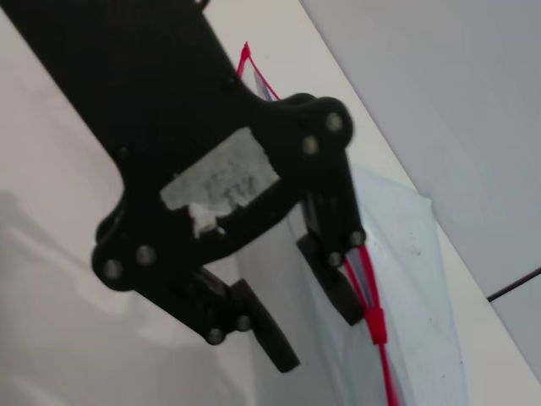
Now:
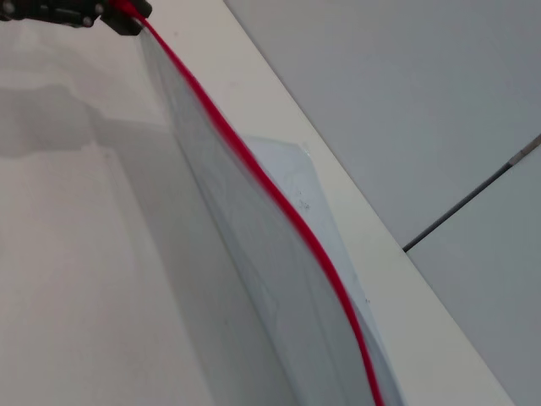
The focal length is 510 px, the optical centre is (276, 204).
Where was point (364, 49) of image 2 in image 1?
[464, 87]
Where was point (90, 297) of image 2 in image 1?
[179, 328]
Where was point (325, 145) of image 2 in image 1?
[410, 181]
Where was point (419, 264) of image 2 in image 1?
[505, 317]
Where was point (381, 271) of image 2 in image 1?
[465, 322]
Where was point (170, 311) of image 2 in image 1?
[254, 350]
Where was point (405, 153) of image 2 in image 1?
[500, 199]
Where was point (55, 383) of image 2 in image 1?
out of view
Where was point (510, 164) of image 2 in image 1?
out of view
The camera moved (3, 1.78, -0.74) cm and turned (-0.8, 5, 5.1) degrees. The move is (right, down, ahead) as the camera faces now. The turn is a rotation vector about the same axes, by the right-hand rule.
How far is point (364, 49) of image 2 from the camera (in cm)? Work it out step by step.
Same point in image 1: (464, 87)
Lens distortion: small
Corrected for the turn = (464, 87) rotated by (0.8, -5, -5.1) degrees = (404, 69)
Parallax in x = 404 - 364 = 40 px
Pixels from centre = 404 - 276 = 128 px
Depth = (focal length * move right - pixels from centre * move ahead) / parallax = (510 * 3 - 128 * (-0.74)) / 40 = (1530 - (-94.72)) / 40 = 1624.72 / 40 = 40.6 cm
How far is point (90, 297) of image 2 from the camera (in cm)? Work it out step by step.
Same point in image 1: (179, 328)
Lens distortion: small
Corrected for the turn = (179, 328) rotated by (0.8, -5, -5.1) degrees = (144, 333)
Parallax in x = 144 - 90 = 54 px
Pixels from centre = 144 - 276 = -132 px
Depth = (focal length * move right - pixels from centre * move ahead) / parallax = (510 * 3 - (-132) * (-0.74)) / 54 = (1530 - 97.68) / 54 = 1432.32 / 54 = 26.5 cm
